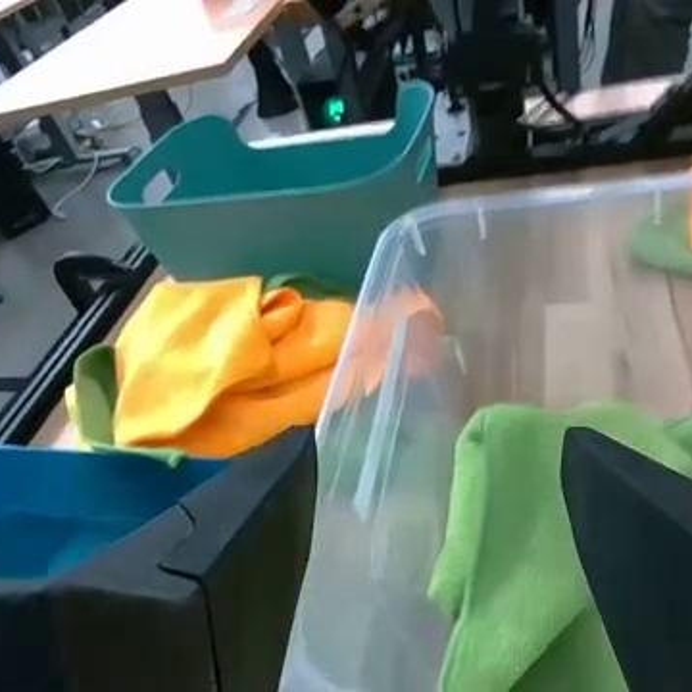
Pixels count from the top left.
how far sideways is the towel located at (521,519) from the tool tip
4.5 cm right, more or less.

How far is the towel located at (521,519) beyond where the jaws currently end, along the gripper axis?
12.5 cm or so.

